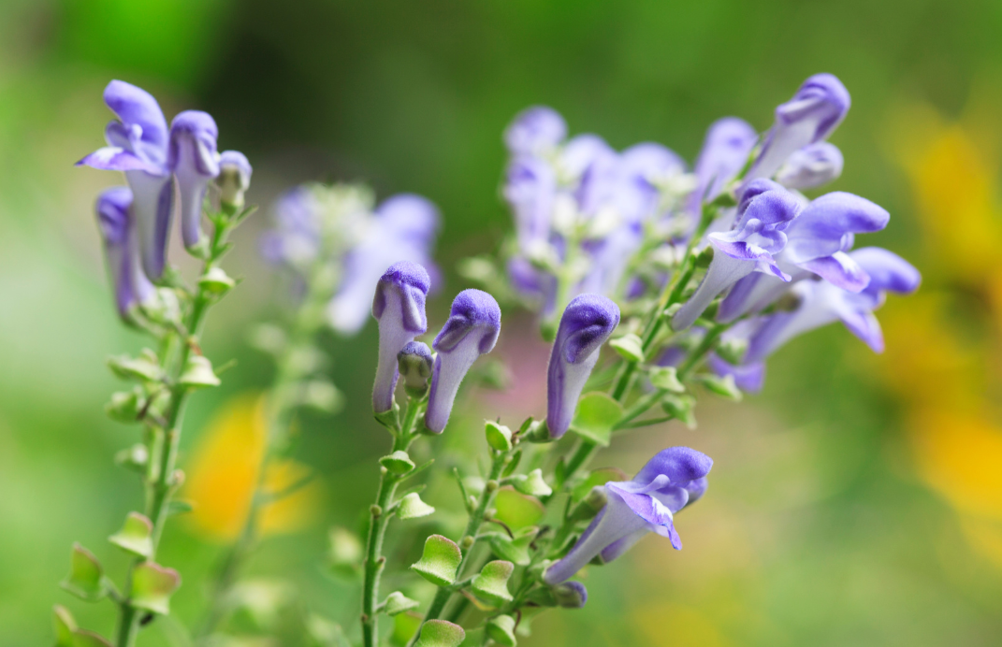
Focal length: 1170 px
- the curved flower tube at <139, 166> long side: 23 mm.
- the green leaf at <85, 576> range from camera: 130 mm.
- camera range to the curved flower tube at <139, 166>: 129 mm.
